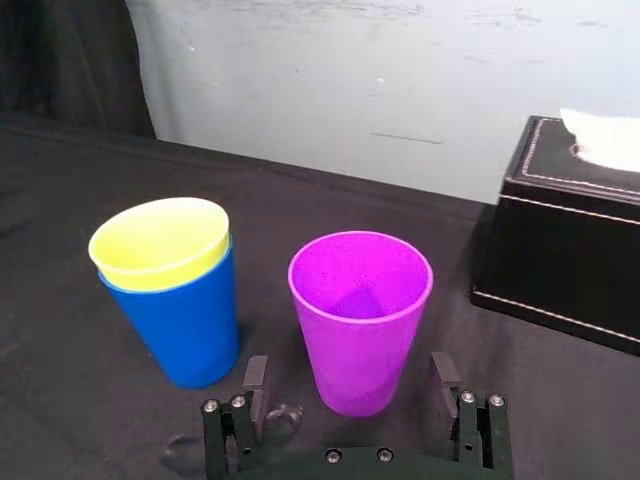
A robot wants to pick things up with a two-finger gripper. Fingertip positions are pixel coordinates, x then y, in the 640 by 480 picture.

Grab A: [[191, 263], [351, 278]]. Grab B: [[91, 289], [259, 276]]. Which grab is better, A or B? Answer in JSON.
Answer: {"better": "B", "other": "slips"}

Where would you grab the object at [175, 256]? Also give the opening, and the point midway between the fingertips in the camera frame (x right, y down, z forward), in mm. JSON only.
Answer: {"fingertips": [[87, 307], [254, 255]], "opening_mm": 84, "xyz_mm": [-75, 17, 202]}

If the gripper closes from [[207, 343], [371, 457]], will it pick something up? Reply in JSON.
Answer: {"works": false, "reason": "misses"}

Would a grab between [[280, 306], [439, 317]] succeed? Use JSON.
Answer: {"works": true}

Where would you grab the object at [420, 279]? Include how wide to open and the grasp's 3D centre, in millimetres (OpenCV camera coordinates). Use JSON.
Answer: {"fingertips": [[271, 314], [447, 322]], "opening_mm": 86, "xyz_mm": [17, 35, 193]}

